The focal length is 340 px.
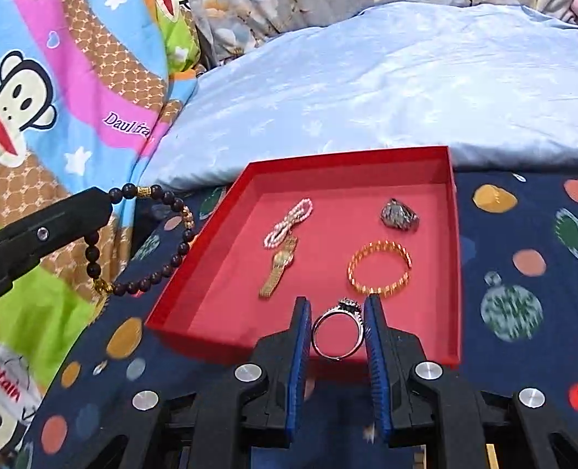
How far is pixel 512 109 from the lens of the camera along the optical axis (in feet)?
1.20

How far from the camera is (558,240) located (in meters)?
0.24

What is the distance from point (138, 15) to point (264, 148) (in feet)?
2.00

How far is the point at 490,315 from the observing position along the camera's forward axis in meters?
0.22

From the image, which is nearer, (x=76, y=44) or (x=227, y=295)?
(x=227, y=295)

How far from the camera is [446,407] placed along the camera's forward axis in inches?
2.47

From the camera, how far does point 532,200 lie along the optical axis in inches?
11.23

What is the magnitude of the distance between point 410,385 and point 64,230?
0.451 feet

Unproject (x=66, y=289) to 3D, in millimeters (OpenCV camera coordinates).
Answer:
(-328, 80, 414)

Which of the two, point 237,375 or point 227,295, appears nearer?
point 237,375

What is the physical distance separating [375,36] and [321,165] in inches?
25.92

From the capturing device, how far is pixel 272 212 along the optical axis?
408mm

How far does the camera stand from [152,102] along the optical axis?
0.66m

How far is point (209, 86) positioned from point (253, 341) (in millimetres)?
781

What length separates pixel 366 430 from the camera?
0.637ft

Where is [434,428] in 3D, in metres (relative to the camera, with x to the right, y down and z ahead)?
(0.031, 0.044, 0.062)

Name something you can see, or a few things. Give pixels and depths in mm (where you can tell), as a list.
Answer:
- gold bangle (379, 268)
- gold watch (279, 267): 329 mm
- silver ring (338, 332)
- red tray (453, 250)
- bracelet (145, 240)

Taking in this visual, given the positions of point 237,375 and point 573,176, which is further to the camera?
point 573,176
